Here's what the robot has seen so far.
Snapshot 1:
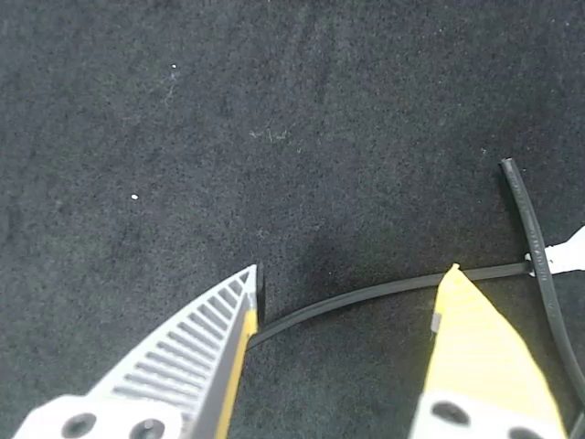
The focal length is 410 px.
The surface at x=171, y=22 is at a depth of 6.2 inches.
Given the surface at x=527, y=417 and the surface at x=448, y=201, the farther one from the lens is the surface at x=448, y=201.
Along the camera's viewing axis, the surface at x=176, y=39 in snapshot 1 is 6.2 inches out.
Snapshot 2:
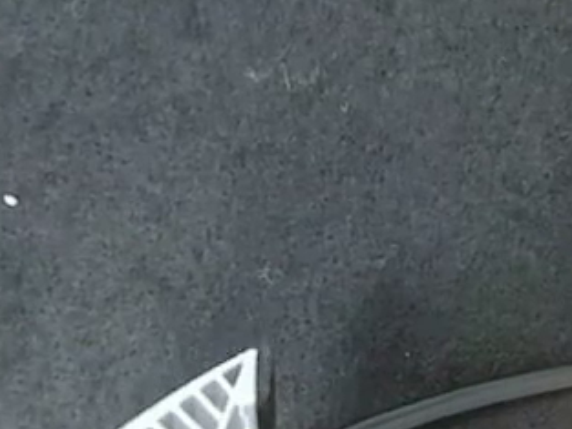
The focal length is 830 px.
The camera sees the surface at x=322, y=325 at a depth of 6.1 inches.
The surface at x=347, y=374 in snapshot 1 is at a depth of 6.3 inches.
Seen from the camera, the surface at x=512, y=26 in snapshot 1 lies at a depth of 6.3 inches.
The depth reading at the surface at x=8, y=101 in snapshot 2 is 6.2 inches.
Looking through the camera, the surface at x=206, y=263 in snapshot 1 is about 6.2 inches away.
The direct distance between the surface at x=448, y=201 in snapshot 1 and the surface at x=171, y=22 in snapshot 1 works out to 4.9 inches.
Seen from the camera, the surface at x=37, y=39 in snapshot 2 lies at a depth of 6.2 inches.
